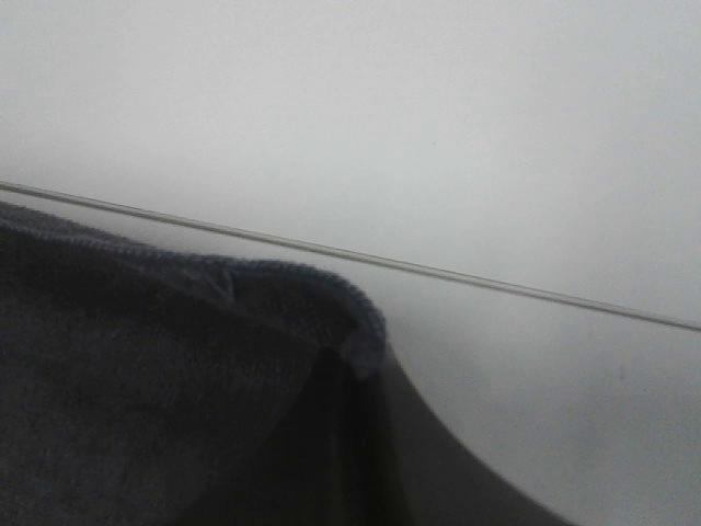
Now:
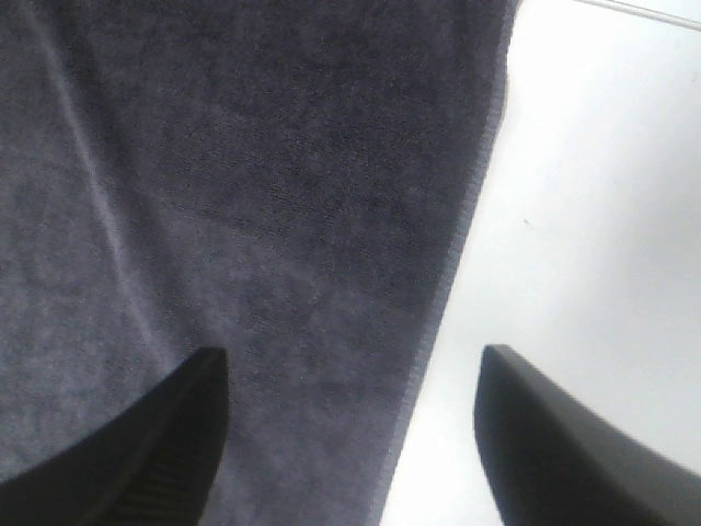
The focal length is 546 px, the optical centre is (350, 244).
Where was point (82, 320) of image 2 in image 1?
out of view
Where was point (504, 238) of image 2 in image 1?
out of view
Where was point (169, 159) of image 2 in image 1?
out of view
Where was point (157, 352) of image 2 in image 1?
out of view
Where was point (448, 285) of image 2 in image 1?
out of view
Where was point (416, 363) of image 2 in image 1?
out of view
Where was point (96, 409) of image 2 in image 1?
out of view
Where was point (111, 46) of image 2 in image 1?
out of view
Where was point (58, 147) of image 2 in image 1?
out of view
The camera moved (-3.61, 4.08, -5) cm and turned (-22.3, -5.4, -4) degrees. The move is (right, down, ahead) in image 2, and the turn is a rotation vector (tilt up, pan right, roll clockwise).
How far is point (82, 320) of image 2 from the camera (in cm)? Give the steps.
Same point in image 1: out of view, so can't triangulate
Depth by eye ≈ 24.6 cm
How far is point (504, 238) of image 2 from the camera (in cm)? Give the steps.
Same point in image 1: out of view, so can't triangulate
Depth by eye ≈ 21.5 cm
